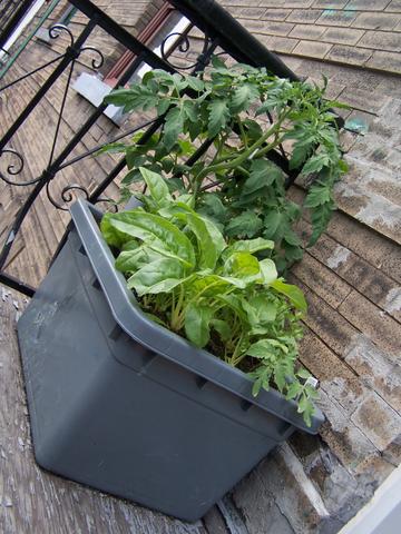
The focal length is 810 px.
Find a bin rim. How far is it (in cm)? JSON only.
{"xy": [168, 337], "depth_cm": 136.8}
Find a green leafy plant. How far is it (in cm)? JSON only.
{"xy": [213, 288], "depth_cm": 141.3}
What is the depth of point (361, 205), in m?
1.74
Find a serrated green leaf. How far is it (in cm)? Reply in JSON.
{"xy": [173, 127], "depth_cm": 173.5}
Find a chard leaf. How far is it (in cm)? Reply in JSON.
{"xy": [152, 234], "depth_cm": 145.7}
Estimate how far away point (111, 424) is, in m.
1.45
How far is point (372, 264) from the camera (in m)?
1.65
